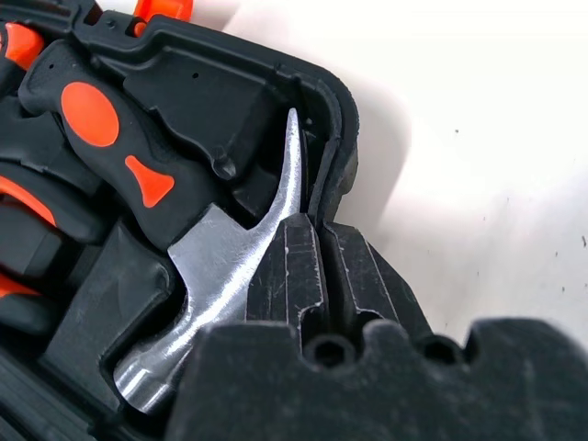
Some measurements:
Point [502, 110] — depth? Approximately 0.118 m.
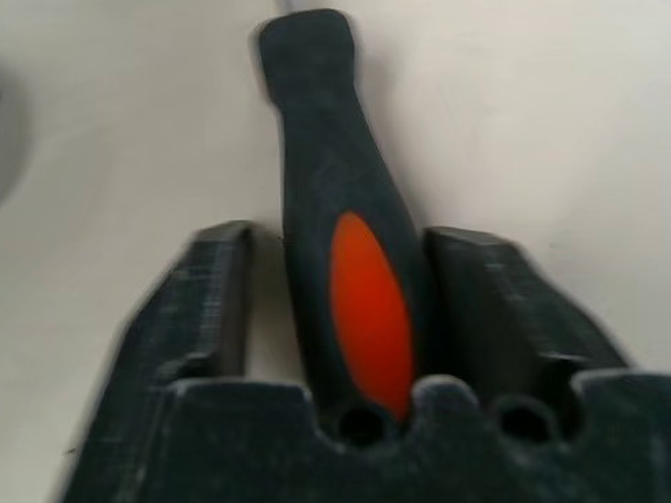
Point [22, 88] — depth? Approximately 0.113 m.
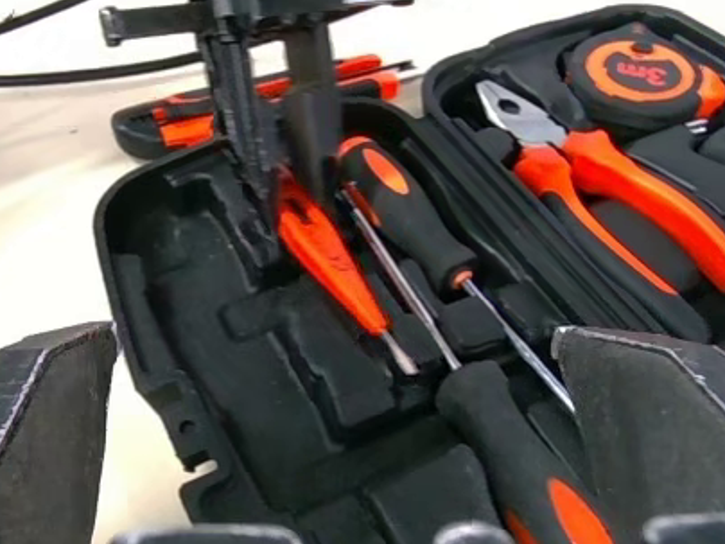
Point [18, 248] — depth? Approximately 0.291 m.
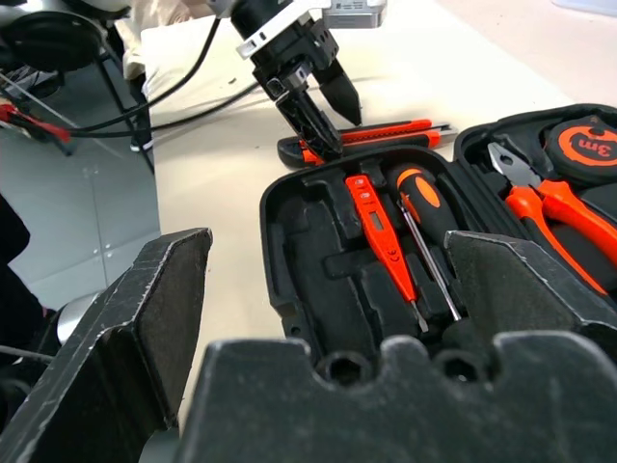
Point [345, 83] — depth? Approximately 0.317 m.
